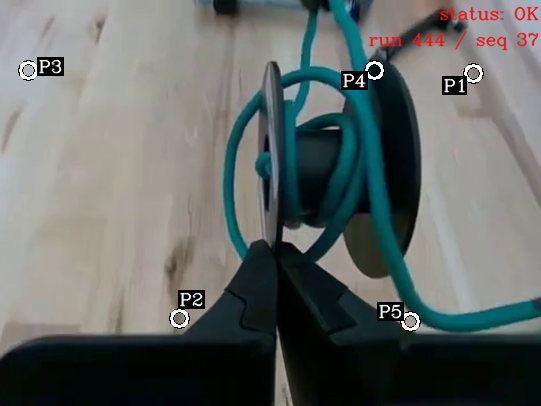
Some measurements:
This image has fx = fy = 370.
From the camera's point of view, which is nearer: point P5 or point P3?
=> point P5
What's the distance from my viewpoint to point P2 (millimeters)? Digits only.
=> 207
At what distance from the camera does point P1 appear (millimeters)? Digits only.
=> 331
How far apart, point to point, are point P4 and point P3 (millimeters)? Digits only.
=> 315
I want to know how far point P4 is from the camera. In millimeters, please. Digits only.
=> 112
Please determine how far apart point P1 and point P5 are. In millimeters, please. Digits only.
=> 233
